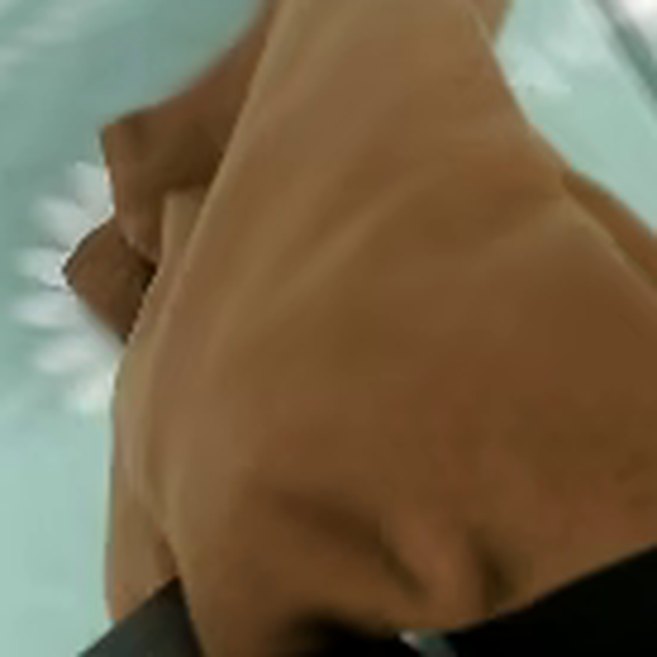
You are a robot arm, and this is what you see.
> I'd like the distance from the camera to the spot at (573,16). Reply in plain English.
The distance between the camera and the spot at (573,16) comes out to 43.4 cm.
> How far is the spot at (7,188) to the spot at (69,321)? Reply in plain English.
distance from the spot at (7,188) to the spot at (69,321) is roughly 6.0 cm
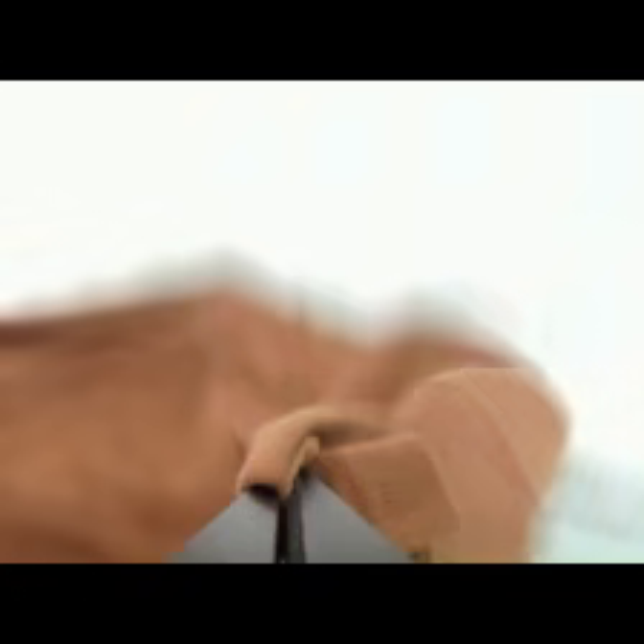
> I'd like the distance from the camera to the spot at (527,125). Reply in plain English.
The distance between the camera and the spot at (527,125) comes out to 34.3 cm.
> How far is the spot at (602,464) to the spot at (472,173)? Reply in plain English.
distance from the spot at (602,464) to the spot at (472,173) is roughly 16.4 cm
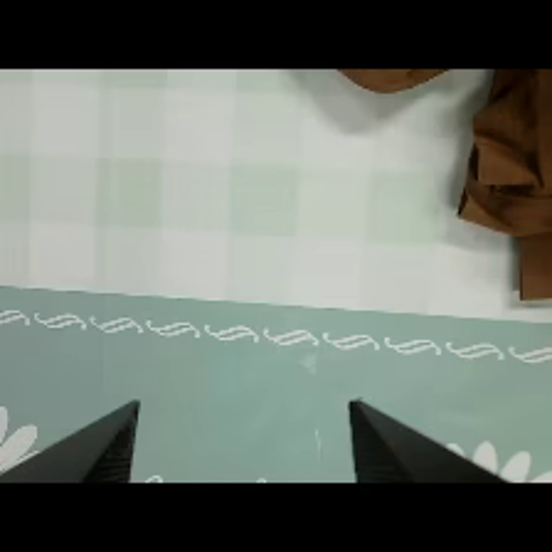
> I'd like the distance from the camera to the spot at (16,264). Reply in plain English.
The distance between the camera and the spot at (16,264) comes out to 35.8 cm.
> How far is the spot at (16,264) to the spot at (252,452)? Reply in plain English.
distance from the spot at (16,264) to the spot at (252,452) is roughly 19.1 cm
